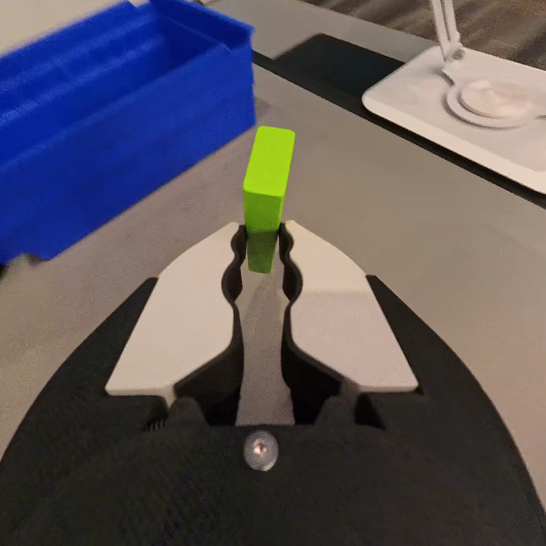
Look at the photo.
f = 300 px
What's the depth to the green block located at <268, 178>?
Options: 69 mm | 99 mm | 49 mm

99 mm

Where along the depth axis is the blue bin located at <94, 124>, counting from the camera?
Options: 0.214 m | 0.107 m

0.214 m

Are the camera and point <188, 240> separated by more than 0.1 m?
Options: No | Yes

Yes

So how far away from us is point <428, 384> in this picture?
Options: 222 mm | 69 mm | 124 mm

69 mm

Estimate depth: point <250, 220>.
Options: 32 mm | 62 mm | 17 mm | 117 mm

117 mm

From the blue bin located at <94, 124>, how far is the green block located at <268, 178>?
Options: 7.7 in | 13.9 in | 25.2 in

7.7 in

